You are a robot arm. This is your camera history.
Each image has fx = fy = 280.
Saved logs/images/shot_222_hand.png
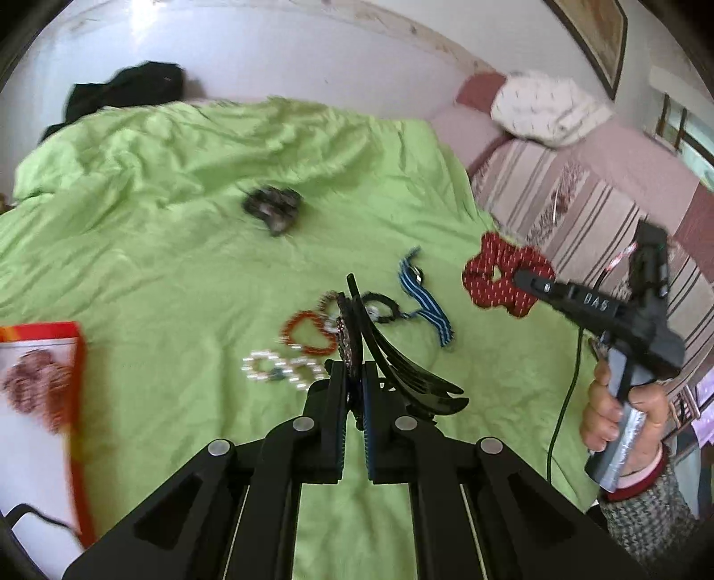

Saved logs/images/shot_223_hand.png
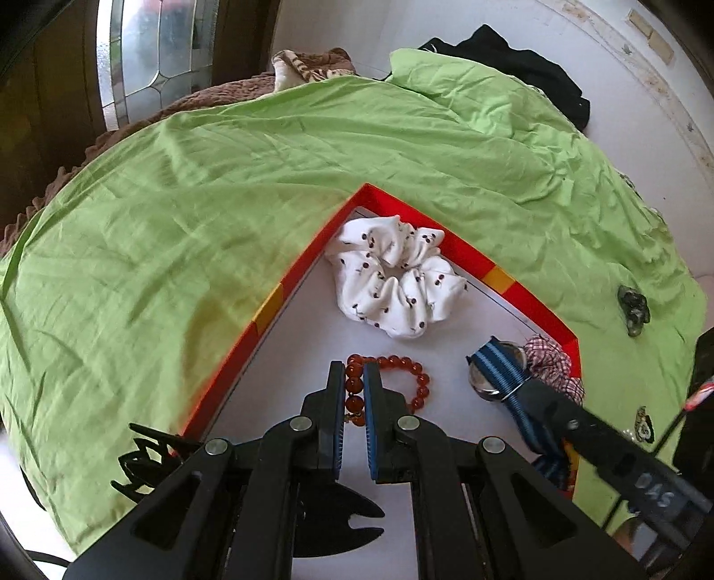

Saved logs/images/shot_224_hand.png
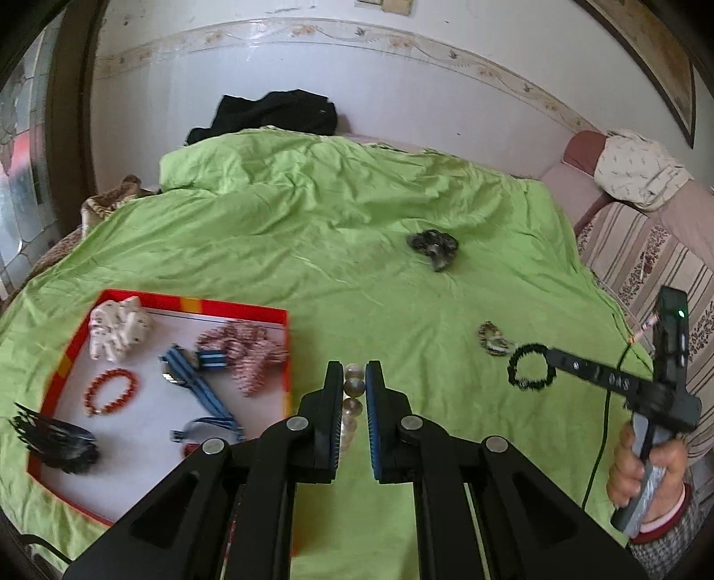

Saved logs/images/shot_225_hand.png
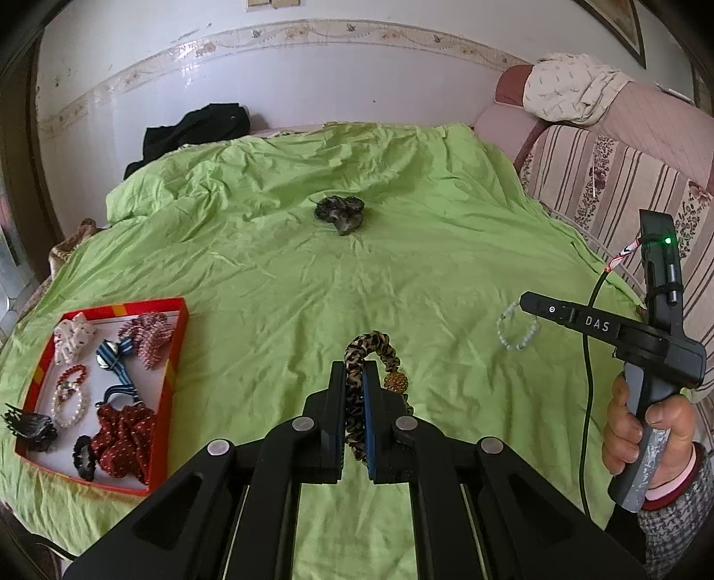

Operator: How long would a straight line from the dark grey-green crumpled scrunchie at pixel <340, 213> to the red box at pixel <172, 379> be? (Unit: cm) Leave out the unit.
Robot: 40.0
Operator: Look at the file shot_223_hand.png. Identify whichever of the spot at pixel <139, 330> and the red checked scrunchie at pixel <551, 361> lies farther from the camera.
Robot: red checked scrunchie at pixel <551, 361>
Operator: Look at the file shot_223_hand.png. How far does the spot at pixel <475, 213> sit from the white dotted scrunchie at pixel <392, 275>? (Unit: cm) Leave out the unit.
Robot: 19.3
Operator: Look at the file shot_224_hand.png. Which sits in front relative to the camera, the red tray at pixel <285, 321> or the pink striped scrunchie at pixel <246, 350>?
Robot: pink striped scrunchie
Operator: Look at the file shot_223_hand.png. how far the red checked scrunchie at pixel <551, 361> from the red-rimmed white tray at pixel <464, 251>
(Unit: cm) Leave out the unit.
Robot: 11.8
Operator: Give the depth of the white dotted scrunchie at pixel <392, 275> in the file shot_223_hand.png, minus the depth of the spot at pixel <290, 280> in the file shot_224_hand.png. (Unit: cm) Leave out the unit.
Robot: -23.2
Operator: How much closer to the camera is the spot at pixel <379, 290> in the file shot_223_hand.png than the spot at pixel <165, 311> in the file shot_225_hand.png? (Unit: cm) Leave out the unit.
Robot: 17.2
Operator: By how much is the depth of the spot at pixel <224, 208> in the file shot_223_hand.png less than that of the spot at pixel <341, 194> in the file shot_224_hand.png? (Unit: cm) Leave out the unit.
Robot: 37.1
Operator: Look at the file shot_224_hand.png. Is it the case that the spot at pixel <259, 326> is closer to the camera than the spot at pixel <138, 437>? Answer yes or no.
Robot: no
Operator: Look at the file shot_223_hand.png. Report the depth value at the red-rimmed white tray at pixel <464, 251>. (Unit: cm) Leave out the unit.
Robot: 21.2
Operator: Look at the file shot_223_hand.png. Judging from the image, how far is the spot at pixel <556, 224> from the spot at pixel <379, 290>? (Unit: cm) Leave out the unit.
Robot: 44.1
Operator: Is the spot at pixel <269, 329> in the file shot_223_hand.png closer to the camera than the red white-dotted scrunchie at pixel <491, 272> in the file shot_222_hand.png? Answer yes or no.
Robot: yes
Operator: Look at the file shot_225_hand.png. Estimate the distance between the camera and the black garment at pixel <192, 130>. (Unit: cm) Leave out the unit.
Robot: 56.6
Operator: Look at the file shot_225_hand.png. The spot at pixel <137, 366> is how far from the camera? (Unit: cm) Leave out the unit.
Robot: 25.6
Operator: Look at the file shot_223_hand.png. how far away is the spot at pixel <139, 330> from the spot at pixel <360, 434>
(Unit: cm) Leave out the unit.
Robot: 14.1
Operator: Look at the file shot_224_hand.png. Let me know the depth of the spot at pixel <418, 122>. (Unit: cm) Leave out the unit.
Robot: 73.9
